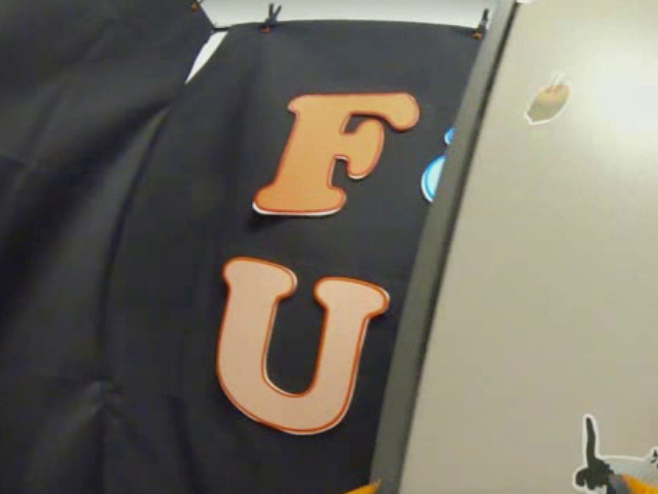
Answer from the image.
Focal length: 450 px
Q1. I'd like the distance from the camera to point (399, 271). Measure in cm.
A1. I'd say 75.1 cm.

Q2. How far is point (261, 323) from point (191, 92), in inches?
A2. The distance is about 25.9 in.

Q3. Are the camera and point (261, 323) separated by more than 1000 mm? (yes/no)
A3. No

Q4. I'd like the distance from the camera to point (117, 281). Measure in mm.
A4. I'd say 842 mm.

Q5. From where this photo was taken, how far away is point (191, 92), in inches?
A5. Point (191, 92) sits about 40.2 in away.

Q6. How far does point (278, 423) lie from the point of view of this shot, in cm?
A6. I'd say 73.9 cm.

